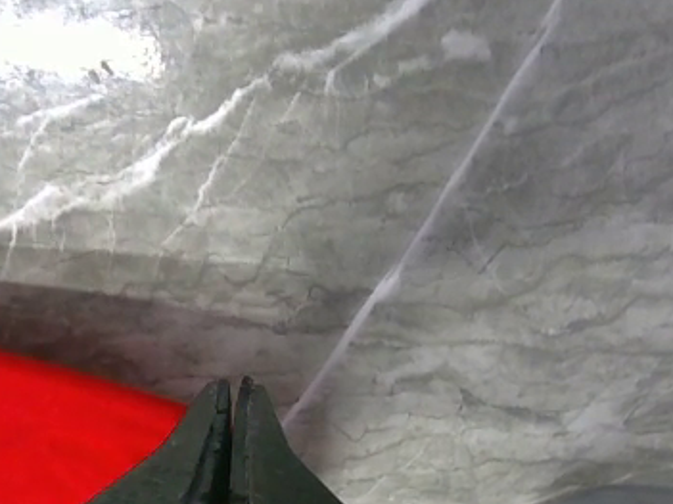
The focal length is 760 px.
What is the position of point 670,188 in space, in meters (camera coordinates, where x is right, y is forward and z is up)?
(0.067, 0.160, 0.012)

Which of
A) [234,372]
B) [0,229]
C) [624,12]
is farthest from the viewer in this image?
[234,372]

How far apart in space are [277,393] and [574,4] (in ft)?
0.36

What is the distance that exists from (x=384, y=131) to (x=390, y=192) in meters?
0.01

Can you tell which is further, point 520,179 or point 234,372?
point 234,372

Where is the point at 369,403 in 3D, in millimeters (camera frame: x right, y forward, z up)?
(8, 194, -39)

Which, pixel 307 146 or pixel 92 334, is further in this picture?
pixel 92 334

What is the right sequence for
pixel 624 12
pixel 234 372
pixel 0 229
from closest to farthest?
pixel 624 12
pixel 0 229
pixel 234 372

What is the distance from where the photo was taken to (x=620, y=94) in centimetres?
14.8

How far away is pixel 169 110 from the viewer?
0.15m

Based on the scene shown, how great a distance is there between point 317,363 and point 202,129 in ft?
0.22

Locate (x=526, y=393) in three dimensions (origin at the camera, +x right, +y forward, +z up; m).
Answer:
(0.047, 0.193, -0.036)

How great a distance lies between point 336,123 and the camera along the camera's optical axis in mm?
149

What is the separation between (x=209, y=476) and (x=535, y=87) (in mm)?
95

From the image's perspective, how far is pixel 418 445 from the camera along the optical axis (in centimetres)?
20.4

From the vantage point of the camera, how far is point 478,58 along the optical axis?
143mm

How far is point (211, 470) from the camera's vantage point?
98mm

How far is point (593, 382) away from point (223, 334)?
0.09 meters

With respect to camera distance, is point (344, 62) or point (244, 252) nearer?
point (344, 62)

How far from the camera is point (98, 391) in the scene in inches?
7.35

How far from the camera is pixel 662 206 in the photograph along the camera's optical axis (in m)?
0.16

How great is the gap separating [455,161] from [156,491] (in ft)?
0.31

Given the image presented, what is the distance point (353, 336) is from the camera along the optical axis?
0.593 ft
